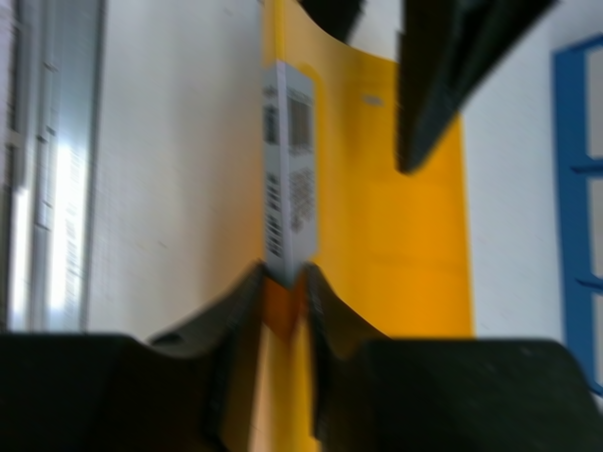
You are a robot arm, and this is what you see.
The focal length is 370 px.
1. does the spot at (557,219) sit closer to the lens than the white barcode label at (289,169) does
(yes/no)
No
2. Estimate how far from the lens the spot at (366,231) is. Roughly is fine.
Around 21 cm
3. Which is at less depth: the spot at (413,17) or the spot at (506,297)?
The spot at (413,17)
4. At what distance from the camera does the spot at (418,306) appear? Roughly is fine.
Around 23 cm
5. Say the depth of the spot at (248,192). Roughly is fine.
Around 25 cm
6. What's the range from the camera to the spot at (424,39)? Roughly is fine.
Around 12 cm
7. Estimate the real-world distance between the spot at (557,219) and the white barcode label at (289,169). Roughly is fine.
Around 33 cm
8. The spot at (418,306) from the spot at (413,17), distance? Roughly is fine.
Around 16 cm
